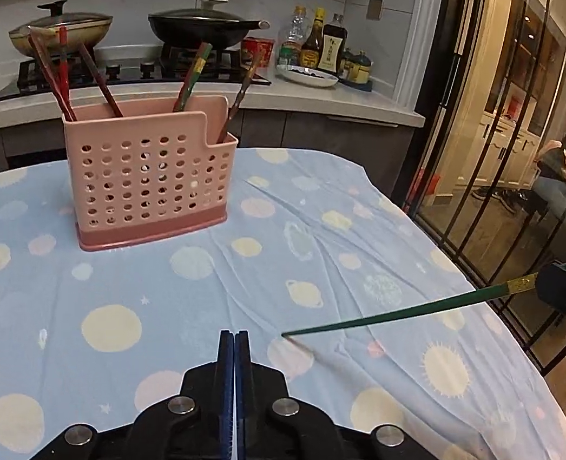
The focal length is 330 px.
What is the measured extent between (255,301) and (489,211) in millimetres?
3058

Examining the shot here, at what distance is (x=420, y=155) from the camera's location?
1139 millimetres

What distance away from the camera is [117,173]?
28.8 cm

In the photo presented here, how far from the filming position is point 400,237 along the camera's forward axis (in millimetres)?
476

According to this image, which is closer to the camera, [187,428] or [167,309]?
[187,428]

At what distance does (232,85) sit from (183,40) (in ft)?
0.774

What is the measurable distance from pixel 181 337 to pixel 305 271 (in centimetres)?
15.9

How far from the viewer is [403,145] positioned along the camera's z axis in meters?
1.095

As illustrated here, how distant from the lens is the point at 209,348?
261 millimetres

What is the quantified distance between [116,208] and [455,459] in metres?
0.406

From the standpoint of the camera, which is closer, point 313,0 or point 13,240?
point 13,240

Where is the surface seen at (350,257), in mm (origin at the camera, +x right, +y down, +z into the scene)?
(85, 33, 407)

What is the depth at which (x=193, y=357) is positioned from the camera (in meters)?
0.249

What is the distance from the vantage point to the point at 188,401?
0.245ft

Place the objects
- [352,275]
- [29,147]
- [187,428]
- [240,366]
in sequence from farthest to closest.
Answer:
[29,147] > [352,275] > [240,366] > [187,428]

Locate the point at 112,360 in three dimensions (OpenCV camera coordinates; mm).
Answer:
(-134, 103, 225)

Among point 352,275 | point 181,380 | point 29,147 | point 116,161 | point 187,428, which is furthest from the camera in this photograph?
point 29,147

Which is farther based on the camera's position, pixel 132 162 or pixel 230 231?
pixel 230 231

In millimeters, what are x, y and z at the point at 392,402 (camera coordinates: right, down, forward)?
(101, 148, 254)

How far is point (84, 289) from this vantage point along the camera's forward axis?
27.2 centimetres

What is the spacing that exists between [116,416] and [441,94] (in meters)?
1.255

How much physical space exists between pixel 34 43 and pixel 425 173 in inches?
46.03

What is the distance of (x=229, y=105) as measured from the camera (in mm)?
744
